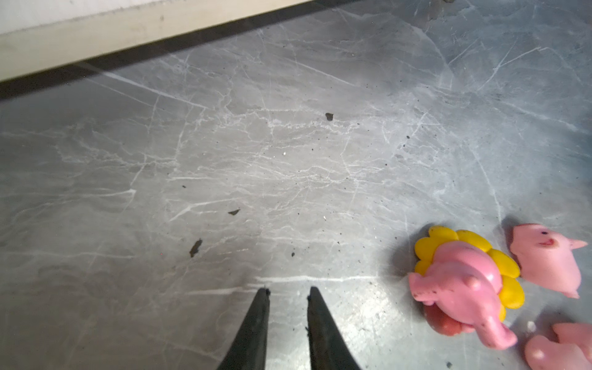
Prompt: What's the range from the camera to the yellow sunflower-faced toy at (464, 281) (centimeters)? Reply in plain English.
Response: From the viewpoint of this photo, the yellow sunflower-faced toy at (464, 281) is 11 cm away.

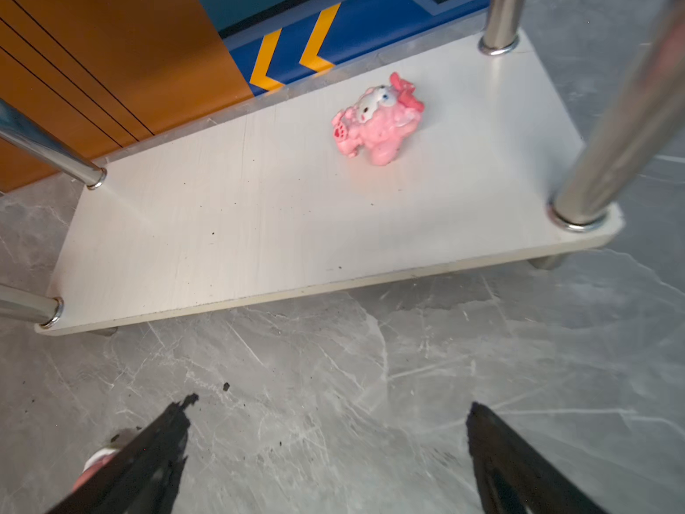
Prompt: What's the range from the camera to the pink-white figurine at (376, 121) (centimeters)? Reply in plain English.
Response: From the viewpoint of this photo, the pink-white figurine at (376, 121) is 21 cm away.

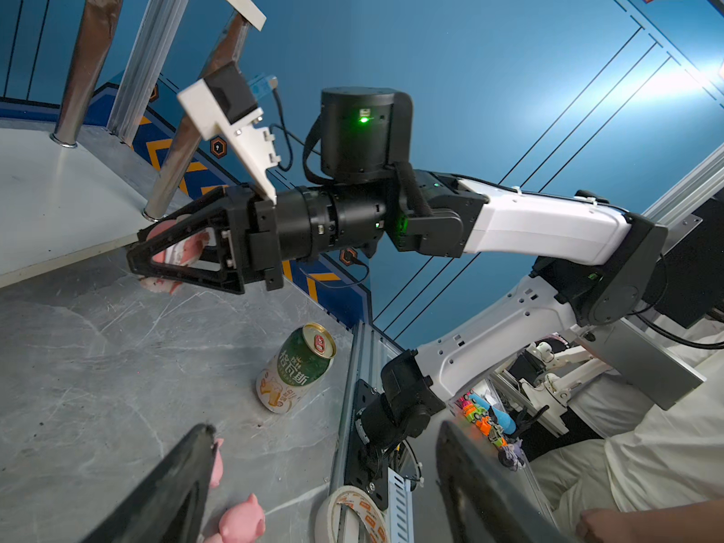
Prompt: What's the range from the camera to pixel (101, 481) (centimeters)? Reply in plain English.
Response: From the viewpoint of this photo, pixel (101, 481) is 23 cm away.

